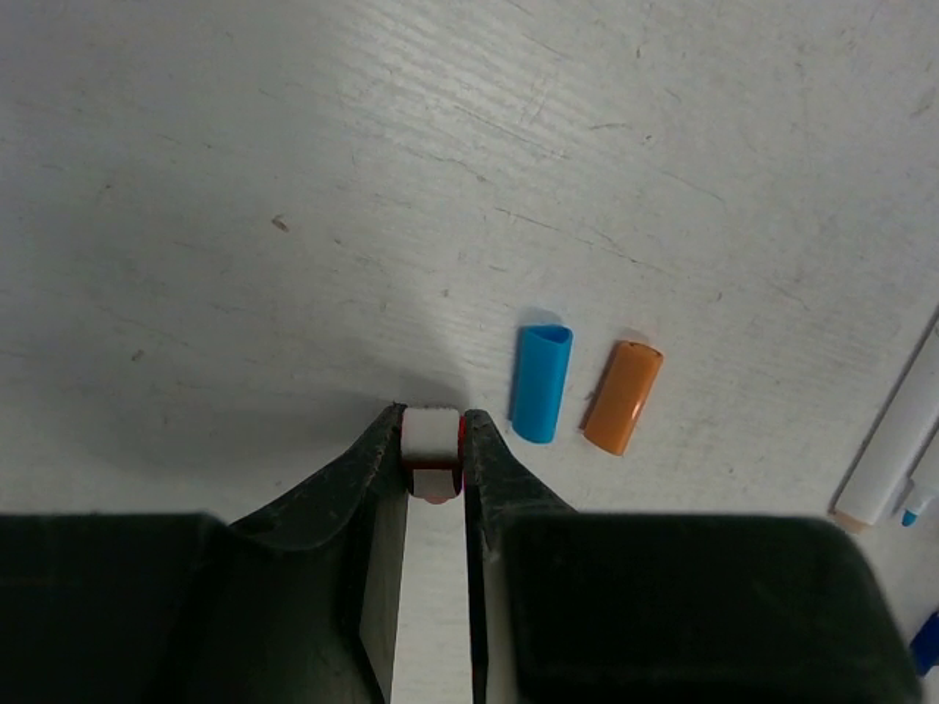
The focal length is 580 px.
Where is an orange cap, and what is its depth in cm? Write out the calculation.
Pixel: (631, 373)
Opposite edges: (599, 446), (642, 345)
Span in pixels = √((642 − 599)² + (446 − 345)²) = 110 px
True span ≈ 3.1 cm
Depth = focal length × true span ÷ span in pixels = 580 × 3.1 ÷ 110 = 16.3 cm
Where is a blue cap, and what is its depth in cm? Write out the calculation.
Pixel: (539, 373)
Opposite edges: (529, 440), (548, 326)
Span in pixels = √((548 − 529)² + (440 − 326)²) = 116 px
True span ≈ 3.1 cm
Depth = focal length × true span ÷ span in pixels = 580 × 3.1 ÷ 116 = 15.5 cm
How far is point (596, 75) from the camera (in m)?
0.127
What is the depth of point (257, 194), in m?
0.119
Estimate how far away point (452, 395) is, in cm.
15.2
